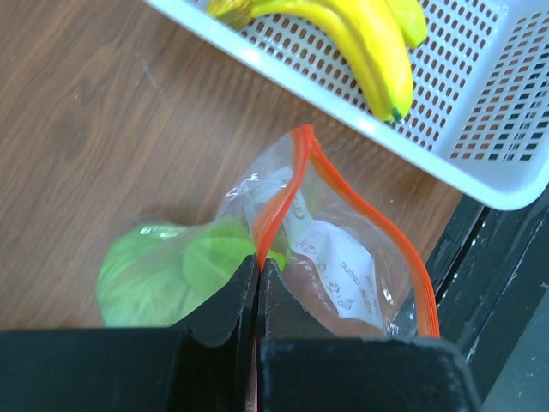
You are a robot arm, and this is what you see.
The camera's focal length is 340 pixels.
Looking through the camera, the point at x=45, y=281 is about 11.9 inches away.
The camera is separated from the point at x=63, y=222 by 11.8 inches.
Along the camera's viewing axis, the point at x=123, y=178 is 12.1 inches out.
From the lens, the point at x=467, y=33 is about 13.8 inches away.
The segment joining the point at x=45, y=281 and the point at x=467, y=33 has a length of 19.2 inches.
